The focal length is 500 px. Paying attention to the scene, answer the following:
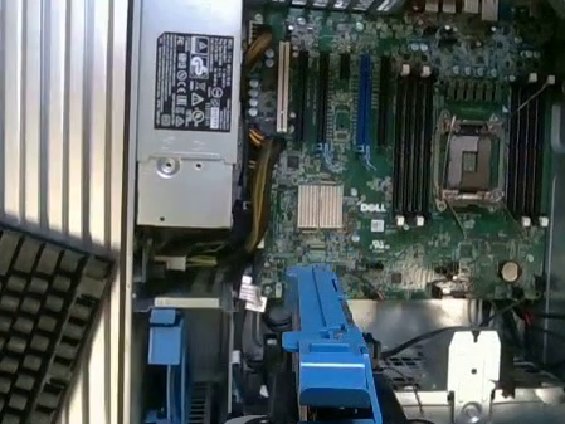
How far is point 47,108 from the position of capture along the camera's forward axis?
18.93 inches

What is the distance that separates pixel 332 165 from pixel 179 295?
0.209 metres

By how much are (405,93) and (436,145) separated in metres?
0.061

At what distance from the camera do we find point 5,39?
0.470 meters

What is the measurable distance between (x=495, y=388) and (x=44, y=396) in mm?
410

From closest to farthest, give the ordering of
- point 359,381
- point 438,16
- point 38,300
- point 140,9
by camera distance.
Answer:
1. point 359,381
2. point 140,9
3. point 38,300
4. point 438,16

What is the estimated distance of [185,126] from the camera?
329mm

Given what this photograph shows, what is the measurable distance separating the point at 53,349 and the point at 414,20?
47.2 centimetres

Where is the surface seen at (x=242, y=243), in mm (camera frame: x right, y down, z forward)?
(-34, 26, 420)

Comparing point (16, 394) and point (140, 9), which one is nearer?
point (140, 9)

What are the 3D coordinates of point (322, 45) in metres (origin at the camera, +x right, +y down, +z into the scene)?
(0.040, -0.164, 0.484)

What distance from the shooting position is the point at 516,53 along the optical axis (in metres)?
0.505

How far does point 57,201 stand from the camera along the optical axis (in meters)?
0.484

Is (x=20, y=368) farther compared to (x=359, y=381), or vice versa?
(x=20, y=368)

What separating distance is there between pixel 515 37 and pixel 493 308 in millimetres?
289

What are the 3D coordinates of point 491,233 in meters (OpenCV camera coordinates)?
(0.220, 0.022, 0.516)

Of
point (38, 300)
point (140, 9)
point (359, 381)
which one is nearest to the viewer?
point (359, 381)

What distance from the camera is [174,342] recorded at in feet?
1.144

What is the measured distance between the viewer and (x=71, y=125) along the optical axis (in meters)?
0.481

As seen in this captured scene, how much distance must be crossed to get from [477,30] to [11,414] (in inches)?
22.99

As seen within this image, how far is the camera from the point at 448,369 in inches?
17.15

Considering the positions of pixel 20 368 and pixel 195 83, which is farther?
pixel 20 368

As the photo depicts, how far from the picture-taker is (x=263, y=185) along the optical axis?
0.404 meters
